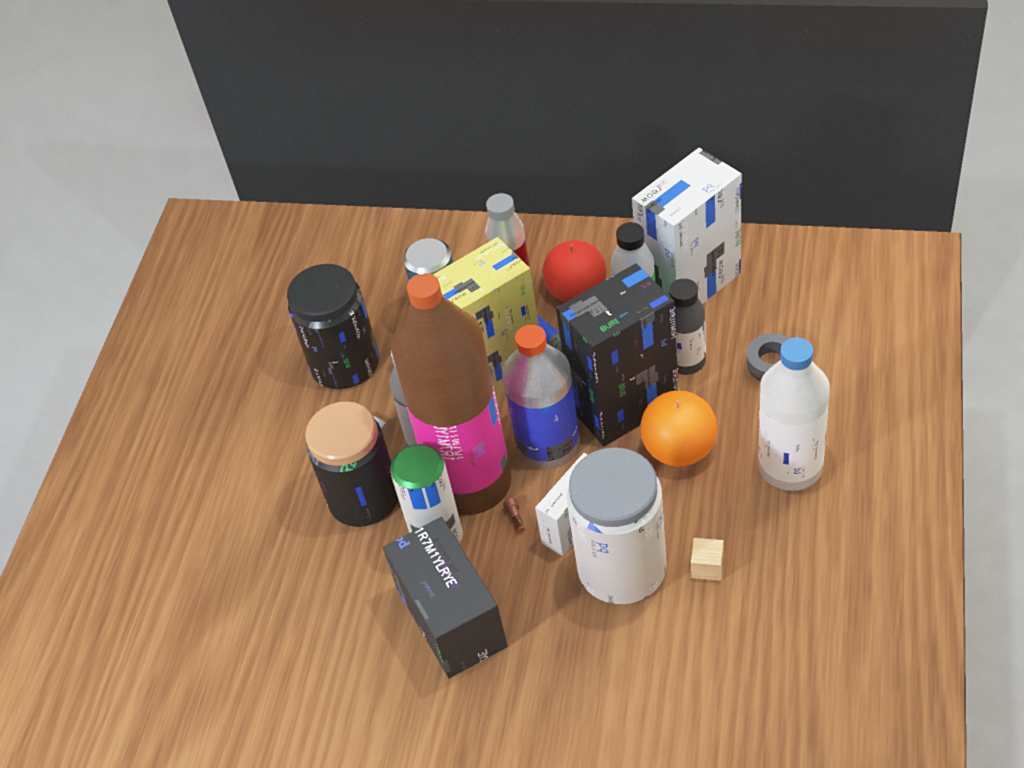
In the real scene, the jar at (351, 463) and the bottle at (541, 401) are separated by 0.7 ft, point to point.
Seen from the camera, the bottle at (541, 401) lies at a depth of 4.9 ft.
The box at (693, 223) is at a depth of 5.2 ft.
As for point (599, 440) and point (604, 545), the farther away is point (599, 440).
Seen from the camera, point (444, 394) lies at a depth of 4.6 ft.
